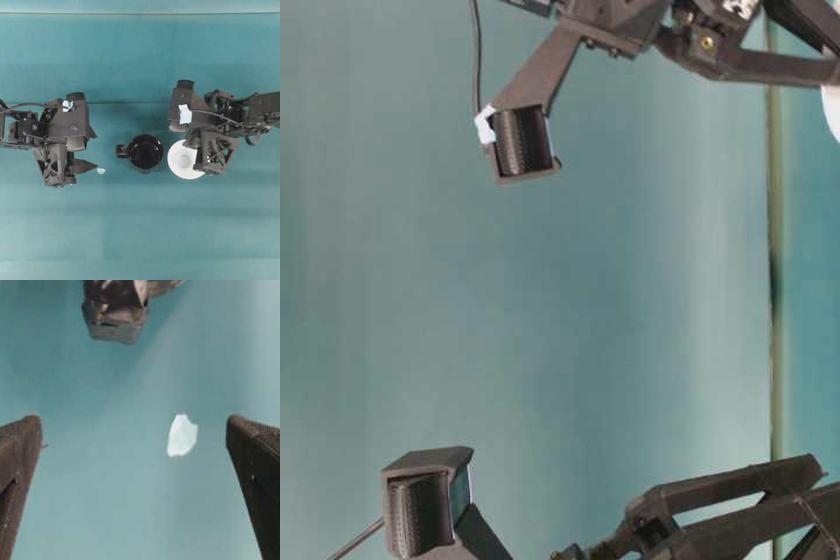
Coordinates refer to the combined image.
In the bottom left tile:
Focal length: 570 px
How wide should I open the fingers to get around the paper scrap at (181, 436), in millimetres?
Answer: About 13 mm.
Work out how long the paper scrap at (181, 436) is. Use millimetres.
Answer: About 19 mm.
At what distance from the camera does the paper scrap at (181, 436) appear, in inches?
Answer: About 9.8 in.
